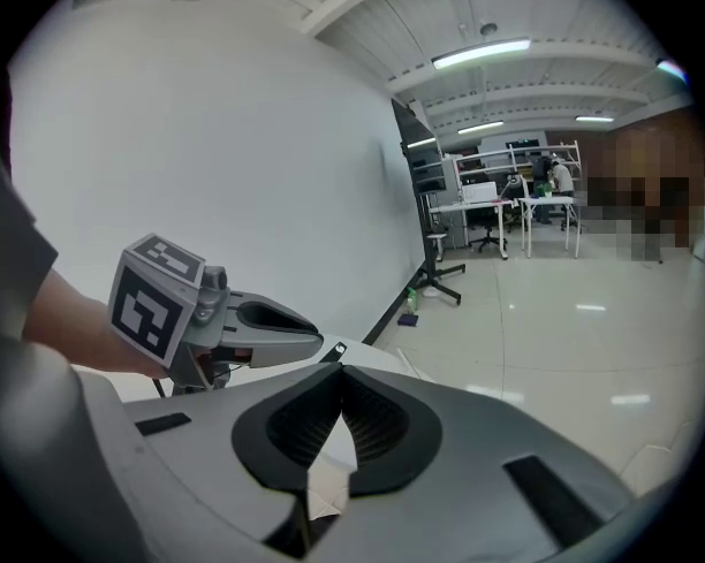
### The spot at (353, 215): more than 160 centimeters from the lens or not?
No.

### Which object has the greater depth, the spot at (371, 157) or the spot at (389, 127)?
The spot at (389, 127).

### Work out how far the spot at (387, 234) is from the camera's viewpoint. Report lengths in centimetres.
150 centimeters.

### How far away does the spot at (387, 316) sit from the point where this was shot? Report lengths in centimetres.
150 centimeters.

### How far does the spot at (266, 337) lie from the point of view of this shot? Report lengths in centimetres.
14 centimeters.

